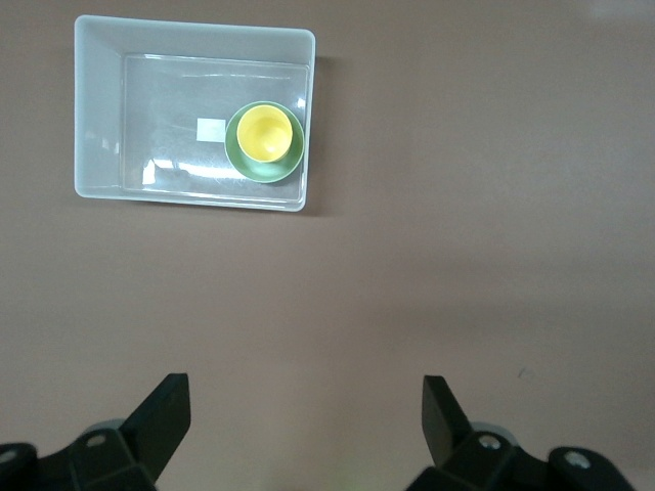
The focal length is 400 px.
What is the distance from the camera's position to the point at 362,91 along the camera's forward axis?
62.0 cm

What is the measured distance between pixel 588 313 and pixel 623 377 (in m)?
0.127

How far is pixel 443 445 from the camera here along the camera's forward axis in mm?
121

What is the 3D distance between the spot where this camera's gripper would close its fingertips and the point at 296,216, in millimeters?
487

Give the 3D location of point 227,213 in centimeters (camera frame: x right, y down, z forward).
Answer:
(-16.5, -5.9, 63.4)

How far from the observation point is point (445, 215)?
63.7 centimetres

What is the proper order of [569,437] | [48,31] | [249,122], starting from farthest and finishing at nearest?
[569,437]
[48,31]
[249,122]

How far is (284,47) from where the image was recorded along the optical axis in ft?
1.809

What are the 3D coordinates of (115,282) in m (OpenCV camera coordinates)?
(-0.351, 0.054, 0.642)

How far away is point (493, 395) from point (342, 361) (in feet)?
0.853

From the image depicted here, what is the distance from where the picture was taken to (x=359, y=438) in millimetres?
663

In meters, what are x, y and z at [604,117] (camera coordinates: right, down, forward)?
(0.435, -0.211, 0.625)

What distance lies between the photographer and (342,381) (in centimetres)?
65.5

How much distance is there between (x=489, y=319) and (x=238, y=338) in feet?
1.352

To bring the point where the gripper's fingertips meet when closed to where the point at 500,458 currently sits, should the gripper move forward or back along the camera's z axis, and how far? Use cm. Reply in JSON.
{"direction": "back", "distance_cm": 6.7}

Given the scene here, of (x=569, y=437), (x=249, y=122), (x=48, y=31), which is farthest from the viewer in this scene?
(x=569, y=437)

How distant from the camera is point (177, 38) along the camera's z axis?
549 millimetres

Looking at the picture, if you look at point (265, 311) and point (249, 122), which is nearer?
point (249, 122)

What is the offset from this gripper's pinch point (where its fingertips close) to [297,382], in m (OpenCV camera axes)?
(-0.045, 0.156, 0.491)

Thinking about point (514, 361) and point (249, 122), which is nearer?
point (249, 122)

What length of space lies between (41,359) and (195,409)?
268 millimetres

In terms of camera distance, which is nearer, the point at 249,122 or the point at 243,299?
the point at 249,122

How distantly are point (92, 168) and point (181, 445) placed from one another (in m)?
0.468

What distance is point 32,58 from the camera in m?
0.614

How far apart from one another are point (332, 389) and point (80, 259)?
0.462m

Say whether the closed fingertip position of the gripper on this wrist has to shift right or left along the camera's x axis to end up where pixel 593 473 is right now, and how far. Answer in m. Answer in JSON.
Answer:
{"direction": "right", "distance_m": 0.071}

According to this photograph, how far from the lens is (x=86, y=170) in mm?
555
